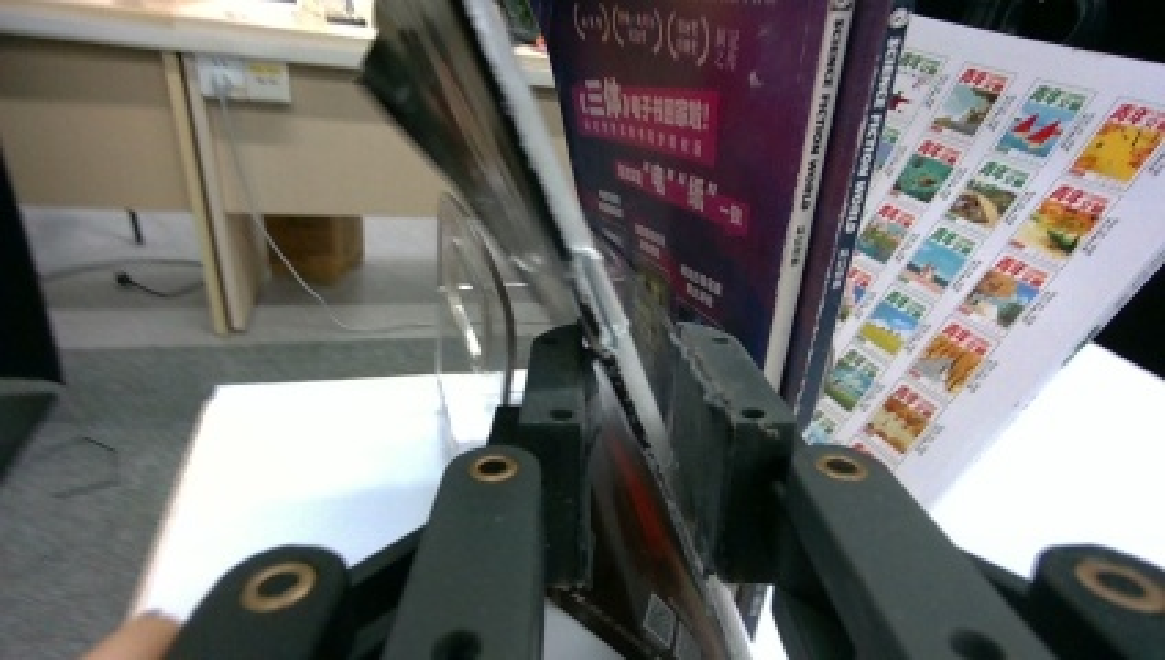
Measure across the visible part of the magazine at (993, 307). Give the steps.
Actual size ≈ 19.9 cm
Edge pixels: (949, 482), (1060, 48)
Size in the image = √((1060 - 949)² + (482 - 48)²) = 448 px
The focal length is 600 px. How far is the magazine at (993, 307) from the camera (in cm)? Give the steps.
Depth = focal length × actual size / size in the image = 600 × 19.9 / 448 = 26.7 cm
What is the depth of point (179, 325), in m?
1.523
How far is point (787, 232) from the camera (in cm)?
16.2
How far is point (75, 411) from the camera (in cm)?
121.5
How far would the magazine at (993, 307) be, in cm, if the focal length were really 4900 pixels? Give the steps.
Depth = focal length × actual size / size in the image = 4900 × 19.9 / 448 = 217.7 cm
